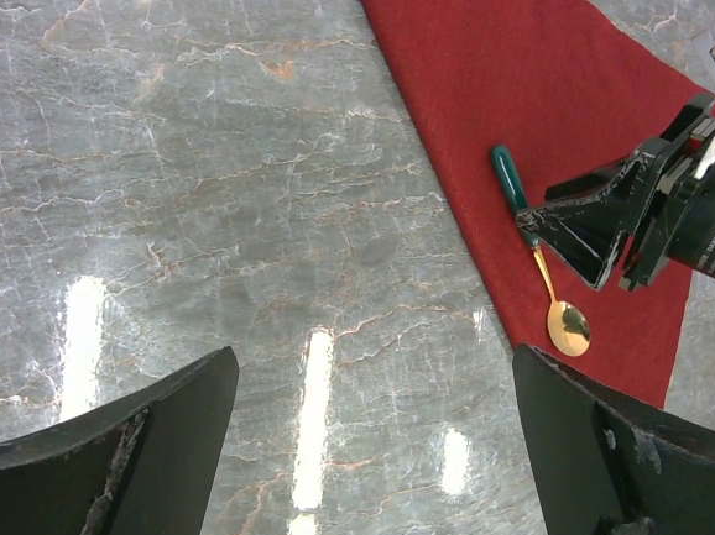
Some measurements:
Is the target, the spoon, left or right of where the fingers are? right
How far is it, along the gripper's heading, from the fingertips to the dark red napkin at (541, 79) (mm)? 301 mm
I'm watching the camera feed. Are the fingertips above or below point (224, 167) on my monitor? below
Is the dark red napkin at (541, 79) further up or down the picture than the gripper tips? up
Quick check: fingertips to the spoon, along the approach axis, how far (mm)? 161 mm
